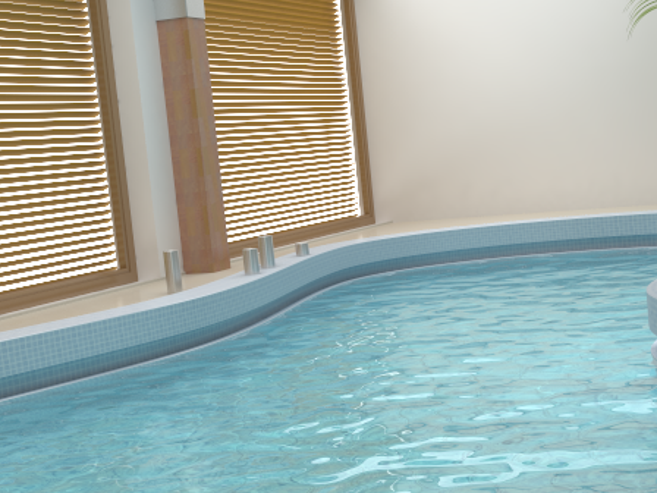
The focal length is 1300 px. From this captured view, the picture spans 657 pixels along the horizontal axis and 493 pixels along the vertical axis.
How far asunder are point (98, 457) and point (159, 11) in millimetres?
6335

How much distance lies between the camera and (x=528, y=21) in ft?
49.5

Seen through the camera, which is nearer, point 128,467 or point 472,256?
point 128,467

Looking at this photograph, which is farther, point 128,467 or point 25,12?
point 25,12

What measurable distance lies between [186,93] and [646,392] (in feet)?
21.1

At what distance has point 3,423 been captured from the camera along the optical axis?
22.4 feet

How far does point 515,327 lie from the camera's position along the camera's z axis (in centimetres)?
820

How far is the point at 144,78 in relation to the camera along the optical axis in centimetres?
1118

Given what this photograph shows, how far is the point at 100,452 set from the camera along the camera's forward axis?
231 inches

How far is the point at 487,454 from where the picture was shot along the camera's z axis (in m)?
5.04

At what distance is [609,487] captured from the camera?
438cm

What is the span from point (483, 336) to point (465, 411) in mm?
2149

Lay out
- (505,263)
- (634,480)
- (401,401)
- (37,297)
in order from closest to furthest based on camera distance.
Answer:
(634,480) < (401,401) < (37,297) < (505,263)

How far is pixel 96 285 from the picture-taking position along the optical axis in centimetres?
1077

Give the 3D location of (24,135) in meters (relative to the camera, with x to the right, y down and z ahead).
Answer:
(-2.36, -0.87, 10.51)

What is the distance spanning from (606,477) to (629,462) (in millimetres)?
198

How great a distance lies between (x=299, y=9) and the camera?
1507 cm

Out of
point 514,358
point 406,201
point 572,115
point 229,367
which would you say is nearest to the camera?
point 514,358

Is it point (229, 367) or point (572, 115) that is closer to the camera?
point (229, 367)

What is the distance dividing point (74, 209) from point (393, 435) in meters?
6.04

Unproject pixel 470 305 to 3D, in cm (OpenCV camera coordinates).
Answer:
(104, 44, 949)

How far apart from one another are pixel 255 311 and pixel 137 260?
6.03ft

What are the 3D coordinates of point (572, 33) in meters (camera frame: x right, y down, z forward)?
(2.83, -2.48, 14.89)
